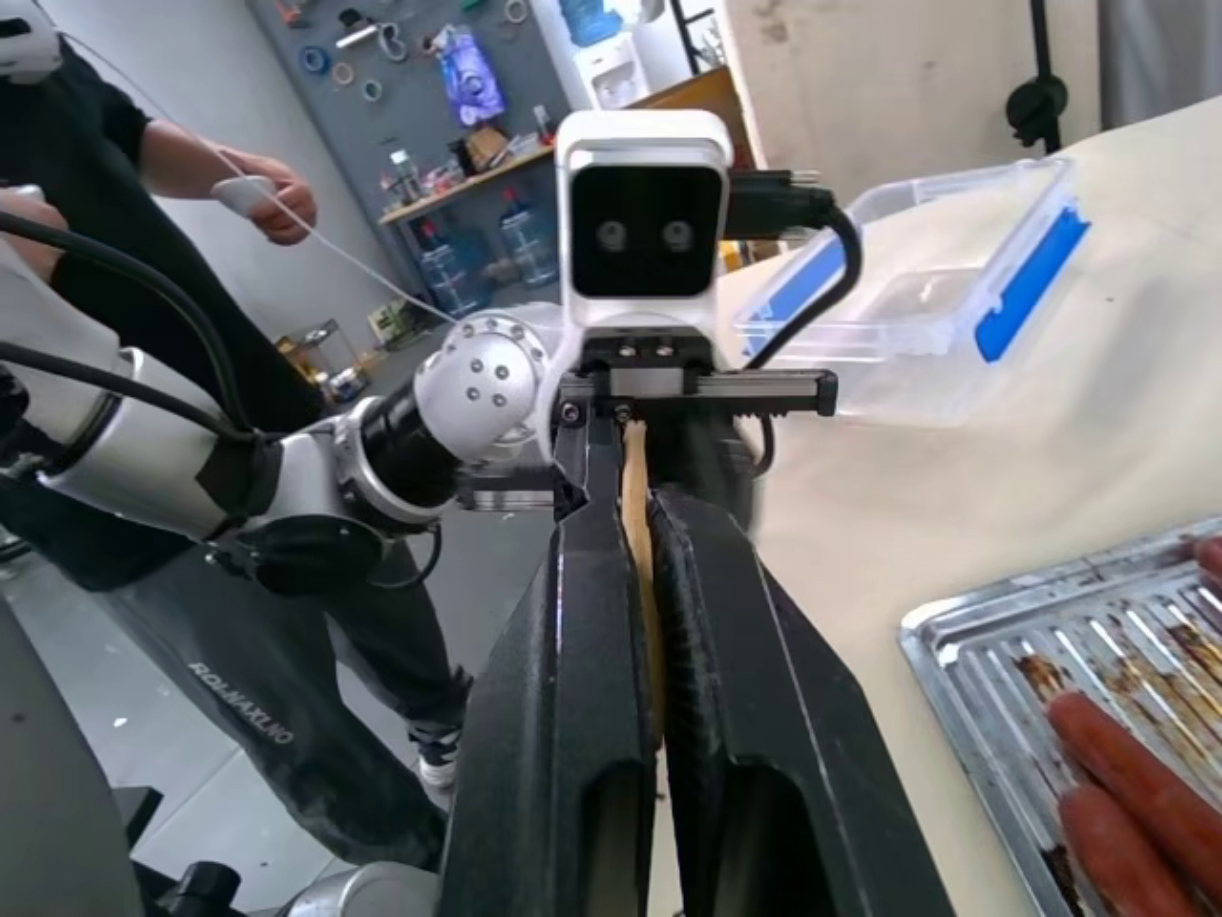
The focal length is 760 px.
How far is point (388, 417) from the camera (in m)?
0.330
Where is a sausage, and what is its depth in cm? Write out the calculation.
Position in the image: (1104, 839)
Opposite edges: (1095, 883), (1148, 842)
Span in pixels = sqrt((1148 - 1095)**2 + (883 - 842)**2) = 67 px
Actual span ~ 1.8 cm
Distance from the camera = focal length * actual span / span in pixels = 760 * 1.8 / 67 = 20.4 cm
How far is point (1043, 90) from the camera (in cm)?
91.0
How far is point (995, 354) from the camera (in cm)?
37.3
